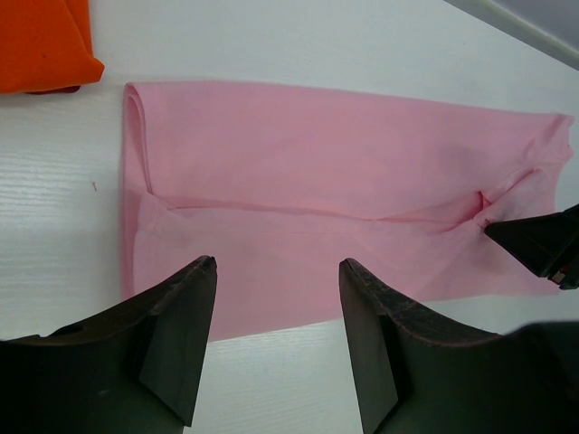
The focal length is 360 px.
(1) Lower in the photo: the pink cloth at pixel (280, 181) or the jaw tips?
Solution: the jaw tips
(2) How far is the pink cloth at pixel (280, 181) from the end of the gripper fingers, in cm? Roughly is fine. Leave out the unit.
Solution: 17
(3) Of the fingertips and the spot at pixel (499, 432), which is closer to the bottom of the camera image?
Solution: the spot at pixel (499, 432)
